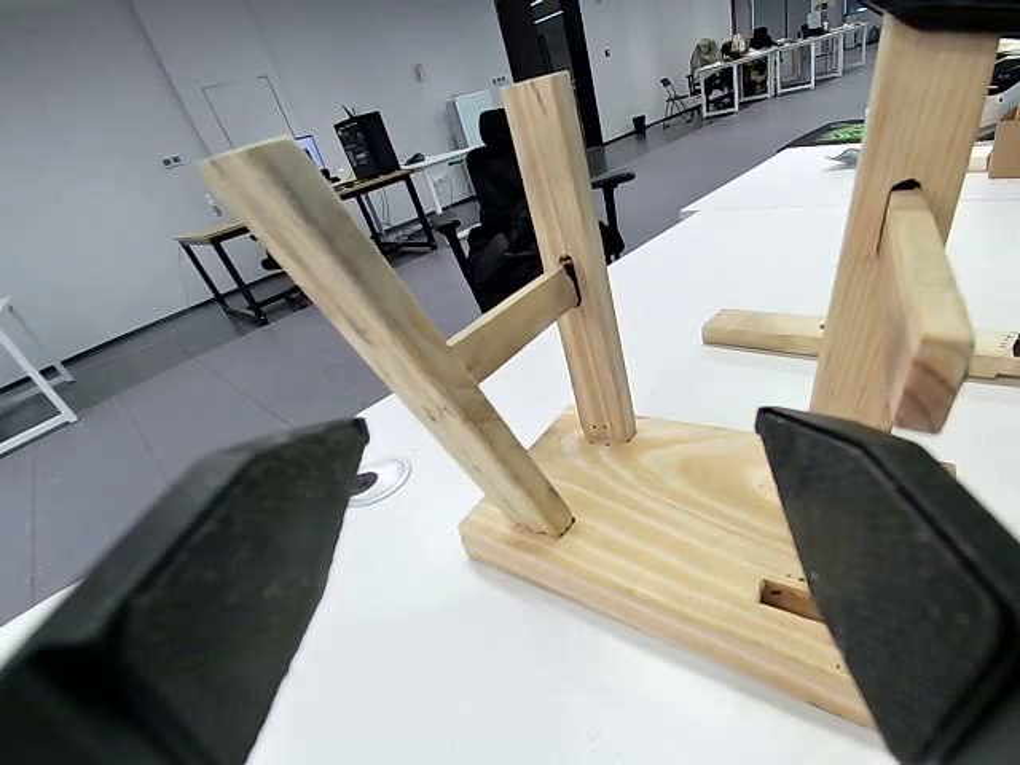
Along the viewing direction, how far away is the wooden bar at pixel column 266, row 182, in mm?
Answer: 152 millimetres
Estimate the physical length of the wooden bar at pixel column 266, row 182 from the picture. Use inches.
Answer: 8.3 inches
